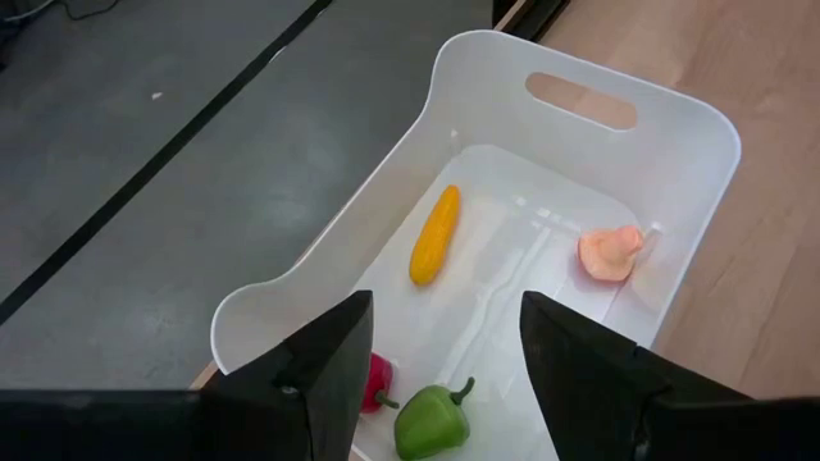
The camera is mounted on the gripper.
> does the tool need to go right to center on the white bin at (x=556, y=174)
yes
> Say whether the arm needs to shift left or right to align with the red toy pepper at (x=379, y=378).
left
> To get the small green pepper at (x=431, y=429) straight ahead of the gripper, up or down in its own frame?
down
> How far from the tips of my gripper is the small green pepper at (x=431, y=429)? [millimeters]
100 millimeters
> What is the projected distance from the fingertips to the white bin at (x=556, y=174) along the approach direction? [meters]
0.156 meters
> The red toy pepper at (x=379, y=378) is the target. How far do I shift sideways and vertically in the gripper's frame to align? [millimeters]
left 27 millimeters; down 80 millimeters
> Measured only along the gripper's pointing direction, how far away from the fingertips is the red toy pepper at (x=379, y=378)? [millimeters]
70 millimeters
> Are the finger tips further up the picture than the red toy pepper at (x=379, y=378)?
yes
